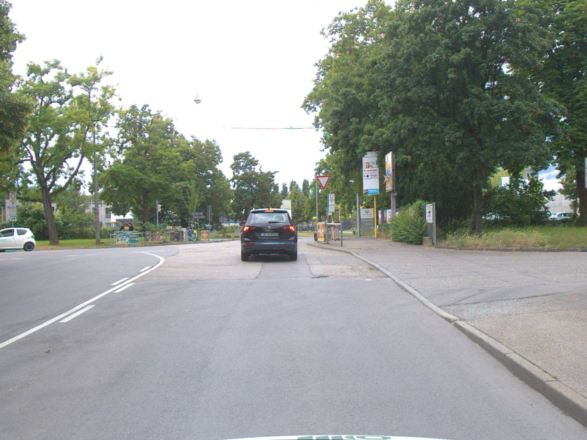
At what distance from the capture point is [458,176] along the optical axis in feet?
93.2

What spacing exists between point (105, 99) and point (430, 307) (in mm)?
39397

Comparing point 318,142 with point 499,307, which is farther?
point 318,142

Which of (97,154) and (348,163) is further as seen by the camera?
(97,154)

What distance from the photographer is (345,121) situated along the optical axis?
37543mm

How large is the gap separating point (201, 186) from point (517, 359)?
221ft

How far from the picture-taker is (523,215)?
3367 centimetres

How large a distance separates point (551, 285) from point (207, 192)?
64.1 meters

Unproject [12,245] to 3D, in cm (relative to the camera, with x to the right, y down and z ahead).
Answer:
(-1733, 153, 3722)

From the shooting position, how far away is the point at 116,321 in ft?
29.3

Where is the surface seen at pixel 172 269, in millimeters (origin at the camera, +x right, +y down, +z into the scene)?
(-3360, 1309, 16608)

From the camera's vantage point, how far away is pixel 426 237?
2323 centimetres

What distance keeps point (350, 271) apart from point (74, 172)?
36.1 meters

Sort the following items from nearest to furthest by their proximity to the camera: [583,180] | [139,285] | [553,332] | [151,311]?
[553,332] < [151,311] < [139,285] < [583,180]

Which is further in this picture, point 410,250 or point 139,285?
point 410,250

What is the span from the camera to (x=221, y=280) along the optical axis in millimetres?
13435

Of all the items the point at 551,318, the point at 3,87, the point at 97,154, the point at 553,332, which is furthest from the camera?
the point at 97,154

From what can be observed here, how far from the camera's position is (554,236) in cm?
2276

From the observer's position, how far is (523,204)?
3375cm

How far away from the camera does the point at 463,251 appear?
777 inches

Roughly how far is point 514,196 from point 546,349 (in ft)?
96.6

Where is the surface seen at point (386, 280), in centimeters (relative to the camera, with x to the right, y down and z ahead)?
(205, 126, 1300)

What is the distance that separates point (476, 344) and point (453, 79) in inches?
621
